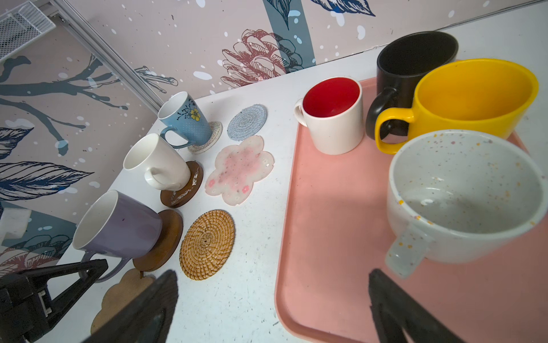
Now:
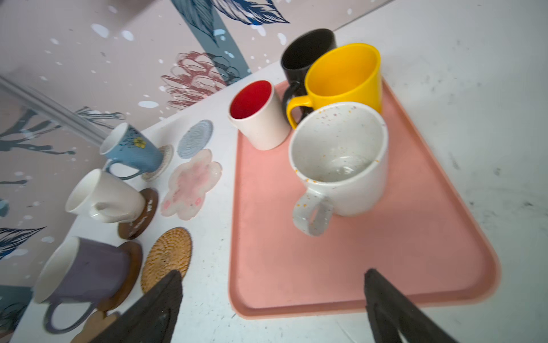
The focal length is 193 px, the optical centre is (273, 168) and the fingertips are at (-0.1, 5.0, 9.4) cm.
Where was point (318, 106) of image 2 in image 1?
[430, 127]
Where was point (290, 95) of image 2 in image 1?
[380, 102]
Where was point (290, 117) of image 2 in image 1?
[379, 129]
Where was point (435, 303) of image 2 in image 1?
out of view
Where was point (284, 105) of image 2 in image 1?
[371, 112]
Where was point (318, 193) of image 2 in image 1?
[424, 235]
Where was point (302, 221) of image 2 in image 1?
[404, 265]
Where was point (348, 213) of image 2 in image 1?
[439, 260]
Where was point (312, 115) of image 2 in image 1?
[424, 137]
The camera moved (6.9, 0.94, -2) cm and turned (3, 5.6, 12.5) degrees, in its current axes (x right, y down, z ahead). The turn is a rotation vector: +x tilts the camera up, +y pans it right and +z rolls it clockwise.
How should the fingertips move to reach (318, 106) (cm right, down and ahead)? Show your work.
In image 1: (430, 127)
Lens distortion: small
Corrected for the turn = (430, 127) rotated by (-3, -5.6, -12.5) degrees = (389, 111)
Parallax in x = 389 - 318 = 71 px
Pixels from centre = 389 - 273 = 116 px
Depth = (focal length * move right - pixels from centre * move ahead) / parallax = (193 * 6.9 - 116 * (-2)) / 71 = (1331.7 - (-232)) / 71 = 1563.7 / 71 = 22.0 cm
Right of the camera ≈ 5.2 cm
Down from the camera ≈ -6.6 cm
Offset = (right, down, depth) - fingertips = (5.2, -6.6, 22.0) - (-0.1, 5.0, 9.4) = (5.3, -11.6, 12.6) cm
Between the fingers? no
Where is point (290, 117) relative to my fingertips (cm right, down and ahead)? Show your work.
In image 1: (379, 129)
Lens distortion: small
Corrected for the turn = (379, 129) rotated by (-3, -5.6, -12.5) degrees = (346, 122)
Parallax in x = 346 - 290 = 56 px
Pixels from centre = 346 - 273 = 73 px
Depth = (focal length * move right - pixels from centre * move ahead) / parallax = (193 * 6.9 - 73 * (-2)) / 56 = (1331.7 - (-146)) / 56 = 1477.7 / 56 = 26.4 cm
Right of the camera ≈ 2.4 cm
Down from the camera ≈ -6.5 cm
Offset = (right, down, depth) - fingertips = (2.4, -6.5, 26.4) - (-0.1, 5.0, 9.4) = (2.5, -11.5, 17.0) cm
Between the fingers? no
